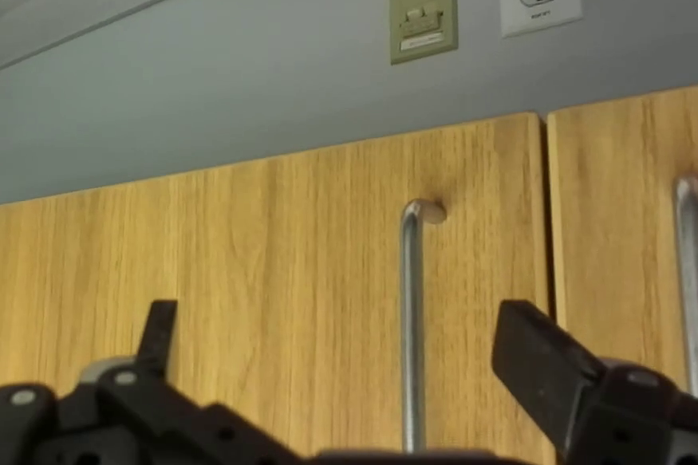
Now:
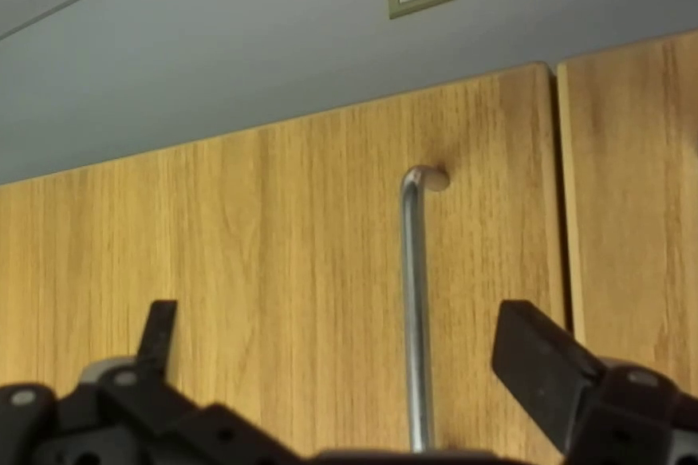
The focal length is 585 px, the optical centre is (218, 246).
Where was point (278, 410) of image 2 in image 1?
[276, 425]
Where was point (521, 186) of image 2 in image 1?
[512, 222]
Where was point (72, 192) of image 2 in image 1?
[84, 212]
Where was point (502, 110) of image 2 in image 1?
[496, 152]
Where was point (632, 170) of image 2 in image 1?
[613, 211]
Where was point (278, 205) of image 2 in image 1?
[284, 231]
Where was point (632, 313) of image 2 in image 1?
[612, 343]
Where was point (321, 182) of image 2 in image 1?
[325, 211]
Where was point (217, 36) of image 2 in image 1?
[224, 72]
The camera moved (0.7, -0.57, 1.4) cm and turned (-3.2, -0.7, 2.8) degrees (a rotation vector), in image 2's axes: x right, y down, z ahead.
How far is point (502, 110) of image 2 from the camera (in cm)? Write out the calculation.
In image 1: (496, 152)
Lens distortion: small
With the camera's turn undone = (496, 152) rotated by (3.2, 0.7, -2.8) degrees = (502, 104)
Shift in y = 104 - 110 = -6 px, too small to triangulate
Estimated depth ≈ 21.1 cm
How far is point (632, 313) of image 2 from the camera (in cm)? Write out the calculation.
In image 1: (612, 343)
Lens distortion: small
With the camera's turn undone = (612, 343) rotated by (3.2, 0.7, -2.8) degrees = (623, 291)
Shift in y = 291 - 313 = -22 px
Pixels from centre = 291 - 246 = 45 px
Depth = (focal length · move down - pixels from centre · move ahead) / shift = (585 · (-0.57) - 45 · 1.4) / (-22) = (-333.45 - 63) / (-22) = -396.45 / (-22) = 18.0 cm
